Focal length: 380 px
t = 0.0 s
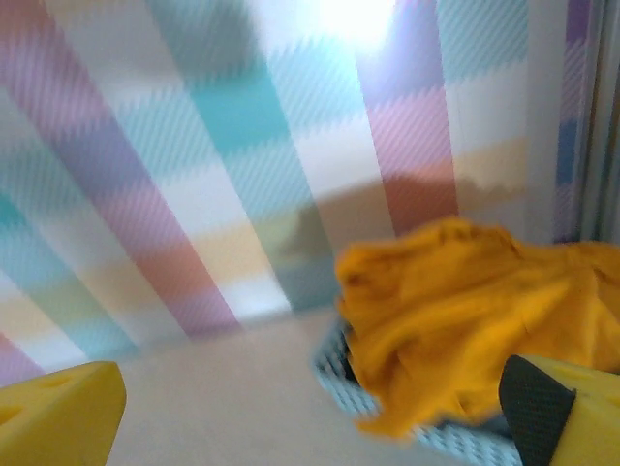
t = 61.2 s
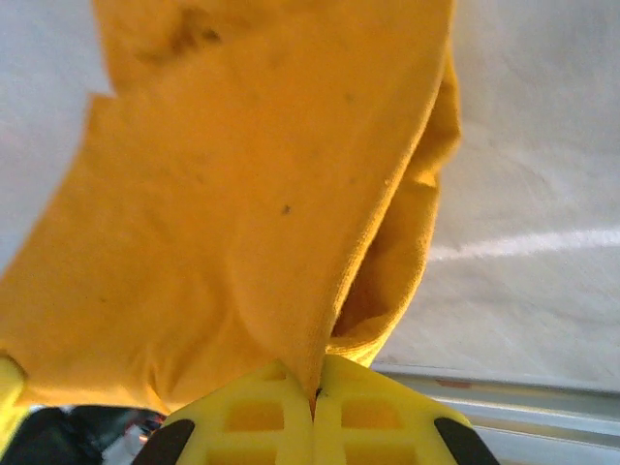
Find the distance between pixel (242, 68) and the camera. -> around 21.2cm
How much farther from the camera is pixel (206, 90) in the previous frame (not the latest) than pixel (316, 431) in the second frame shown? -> 34.0cm
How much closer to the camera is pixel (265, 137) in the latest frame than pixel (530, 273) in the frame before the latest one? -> 10.8cm
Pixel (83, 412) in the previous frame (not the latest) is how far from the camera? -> around 7.8cm
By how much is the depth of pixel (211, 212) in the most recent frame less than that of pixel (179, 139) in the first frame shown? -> 20.4cm
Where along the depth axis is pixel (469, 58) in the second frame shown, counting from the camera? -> around 16.0cm
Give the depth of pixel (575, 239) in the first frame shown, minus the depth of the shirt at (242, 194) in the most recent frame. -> 32.5cm
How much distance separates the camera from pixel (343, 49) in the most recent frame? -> around 18.0cm
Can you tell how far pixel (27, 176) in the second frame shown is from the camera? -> around 39.6cm
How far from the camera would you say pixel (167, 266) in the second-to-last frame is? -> around 52.6cm
